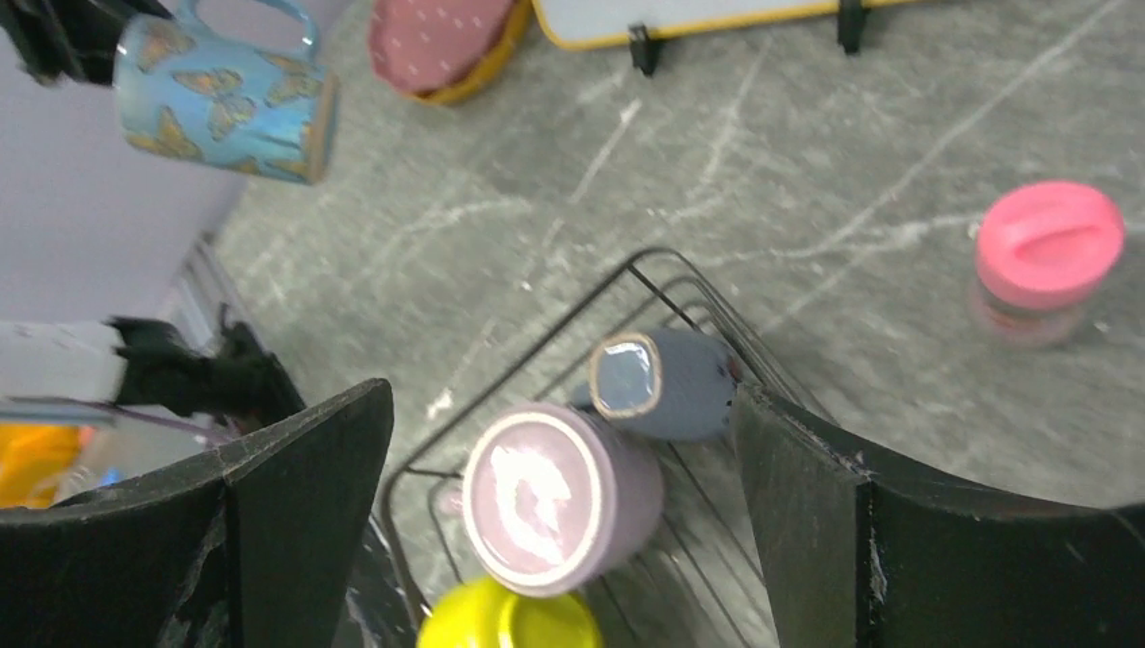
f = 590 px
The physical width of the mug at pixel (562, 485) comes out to 0.109 metres.
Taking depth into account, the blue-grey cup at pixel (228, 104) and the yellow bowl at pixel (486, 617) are 0.346 metres apart.
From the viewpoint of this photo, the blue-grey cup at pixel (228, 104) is 0.365 metres away.
